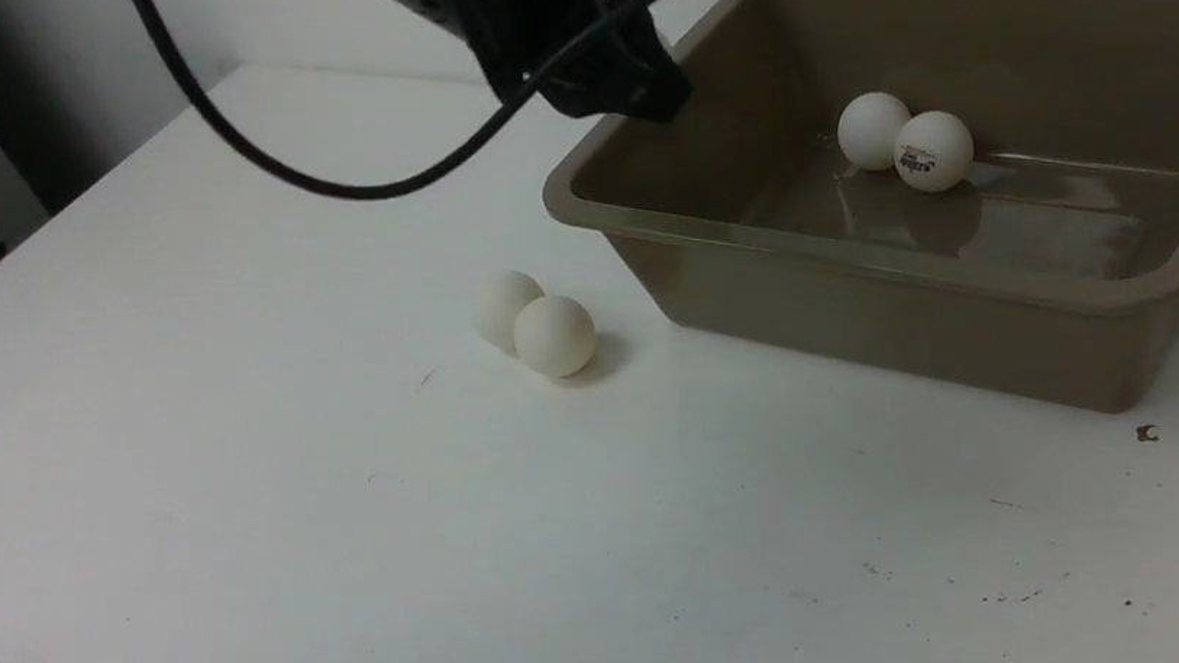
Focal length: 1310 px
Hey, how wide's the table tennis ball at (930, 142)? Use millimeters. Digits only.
39
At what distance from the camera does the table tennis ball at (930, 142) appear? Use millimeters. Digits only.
666
